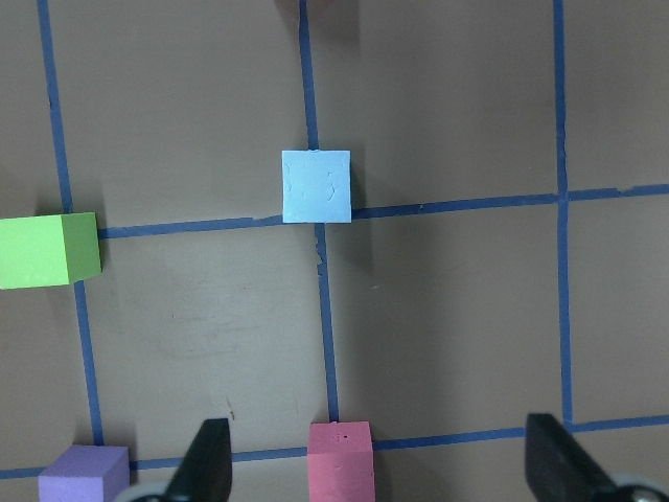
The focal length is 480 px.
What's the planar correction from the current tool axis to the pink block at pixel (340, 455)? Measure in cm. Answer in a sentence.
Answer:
In the tool frame, pointing the fingers straight at the pink block at pixel (340, 455) calls for a shift of 1.2 cm to the left and 15.5 cm down.
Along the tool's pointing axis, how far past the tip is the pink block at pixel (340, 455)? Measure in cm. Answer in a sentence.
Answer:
In the gripper's forward direction, the gap from the tips to the pink block at pixel (340, 455) measures 26.1 cm.
